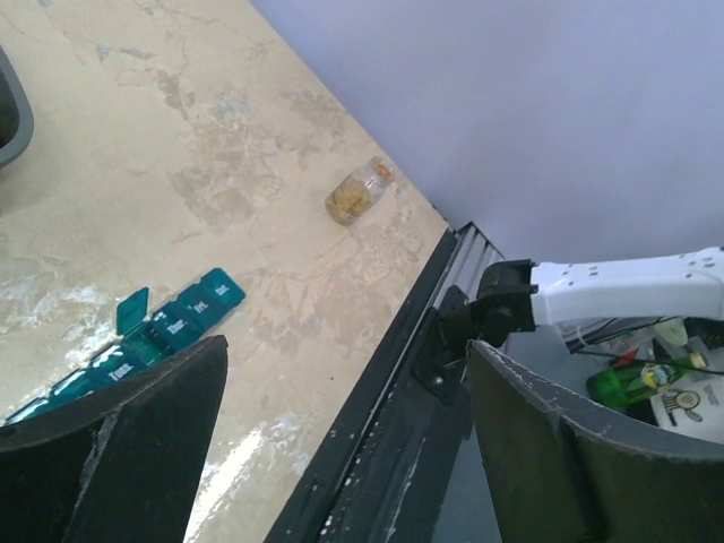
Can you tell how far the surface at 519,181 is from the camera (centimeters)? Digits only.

75.8

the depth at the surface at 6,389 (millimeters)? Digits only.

292

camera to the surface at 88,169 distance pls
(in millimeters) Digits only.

403

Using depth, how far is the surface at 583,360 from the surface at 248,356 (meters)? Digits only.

0.695

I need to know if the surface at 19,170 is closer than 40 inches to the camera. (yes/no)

yes

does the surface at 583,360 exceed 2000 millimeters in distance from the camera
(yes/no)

no

